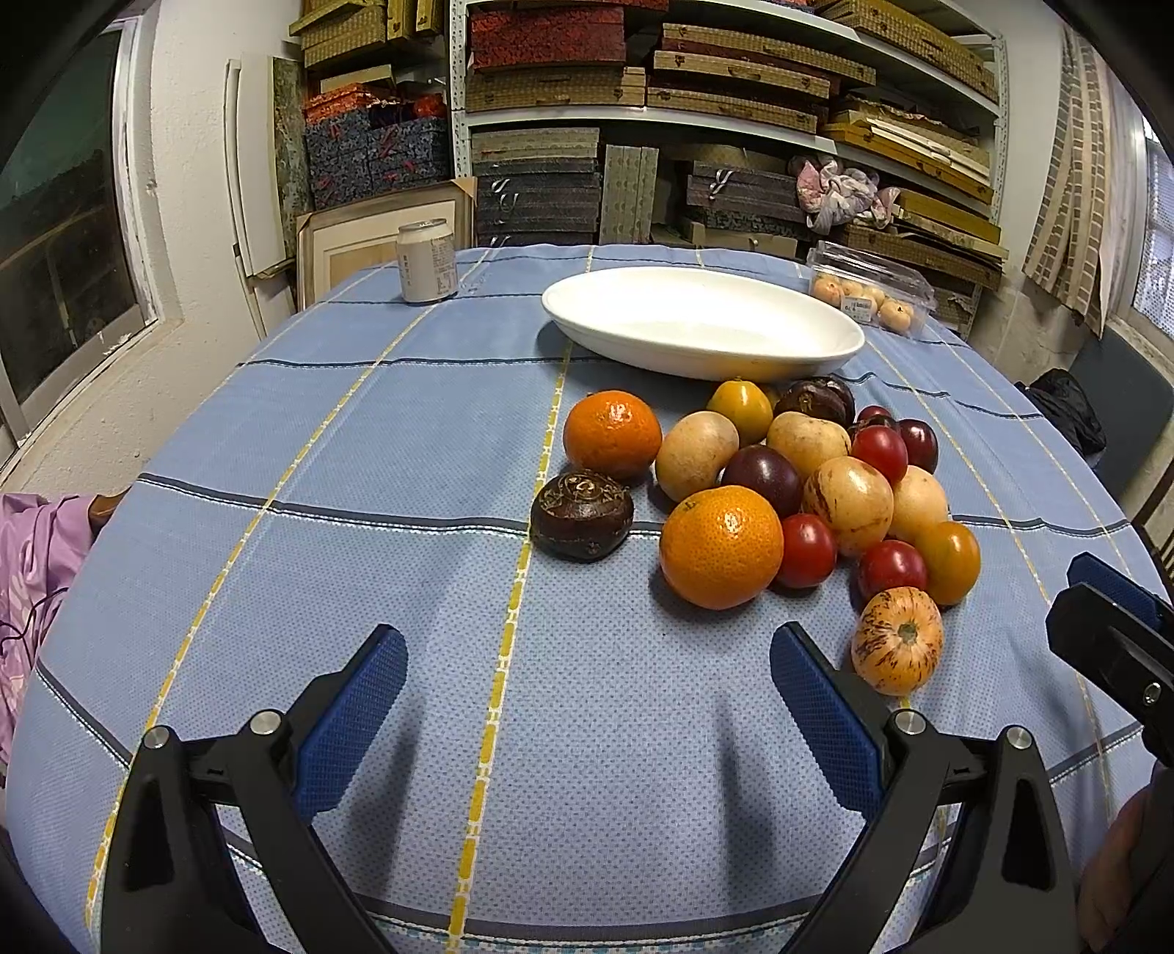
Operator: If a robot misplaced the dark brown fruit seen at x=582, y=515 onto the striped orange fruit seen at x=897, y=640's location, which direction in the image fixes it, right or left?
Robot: Left
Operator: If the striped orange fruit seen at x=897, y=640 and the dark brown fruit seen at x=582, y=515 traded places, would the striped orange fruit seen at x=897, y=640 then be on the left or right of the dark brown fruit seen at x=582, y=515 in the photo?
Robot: Left
